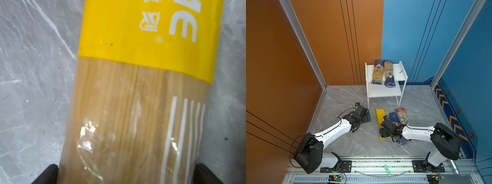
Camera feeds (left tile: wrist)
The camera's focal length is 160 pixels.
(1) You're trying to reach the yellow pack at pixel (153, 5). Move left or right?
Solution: right
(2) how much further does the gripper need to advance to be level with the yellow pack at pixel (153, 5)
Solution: 0.024 m
